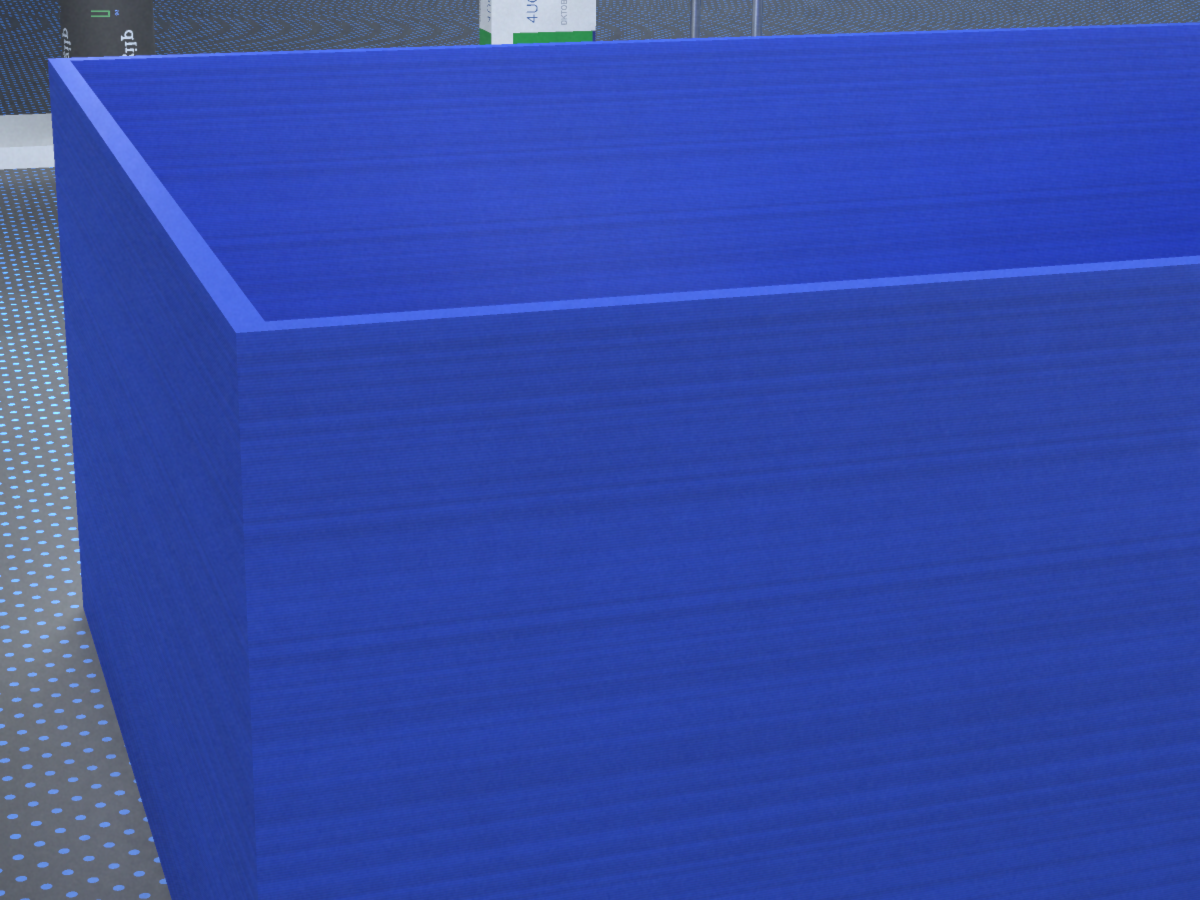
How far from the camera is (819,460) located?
500 mm

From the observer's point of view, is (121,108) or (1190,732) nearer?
(1190,732)

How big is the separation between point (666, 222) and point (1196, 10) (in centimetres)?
215.6

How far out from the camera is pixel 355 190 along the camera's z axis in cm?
85.0

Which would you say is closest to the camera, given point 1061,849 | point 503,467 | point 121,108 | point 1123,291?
point 503,467

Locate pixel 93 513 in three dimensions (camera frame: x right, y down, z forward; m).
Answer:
(-0.185, 0.023, 0.792)

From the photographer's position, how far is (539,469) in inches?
18.78

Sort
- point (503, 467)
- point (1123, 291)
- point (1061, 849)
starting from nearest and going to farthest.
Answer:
1. point (503, 467)
2. point (1123, 291)
3. point (1061, 849)

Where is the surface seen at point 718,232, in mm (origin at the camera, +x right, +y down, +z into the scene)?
(50, -91, 906)

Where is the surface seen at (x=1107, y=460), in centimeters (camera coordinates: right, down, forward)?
(12.3, 0.3, 52.6)

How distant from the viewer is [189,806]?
0.59 metres

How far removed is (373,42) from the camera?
96.33 inches

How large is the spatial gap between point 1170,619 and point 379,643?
20.5 cm

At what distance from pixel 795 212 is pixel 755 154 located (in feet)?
0.10

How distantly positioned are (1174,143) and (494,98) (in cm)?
31.7

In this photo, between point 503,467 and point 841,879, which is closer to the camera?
point 503,467

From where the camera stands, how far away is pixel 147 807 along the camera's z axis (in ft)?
2.30

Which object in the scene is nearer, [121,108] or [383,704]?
[383,704]

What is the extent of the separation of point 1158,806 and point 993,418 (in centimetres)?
12.5

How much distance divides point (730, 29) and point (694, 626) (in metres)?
2.17

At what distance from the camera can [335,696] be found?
1.567 feet

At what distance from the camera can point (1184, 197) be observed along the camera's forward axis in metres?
0.98

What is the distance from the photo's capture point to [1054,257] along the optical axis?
0.96 meters
